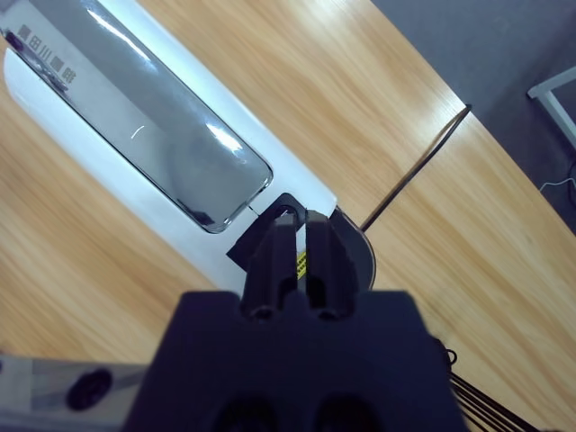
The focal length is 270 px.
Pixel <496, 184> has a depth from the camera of 0.423 metres.
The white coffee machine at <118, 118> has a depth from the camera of 0.138 metres.
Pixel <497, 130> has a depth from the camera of 1.305 metres.
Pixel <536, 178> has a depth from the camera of 1.335 metres.
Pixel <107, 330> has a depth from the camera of 0.330 metres.
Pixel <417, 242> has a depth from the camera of 0.400 metres.
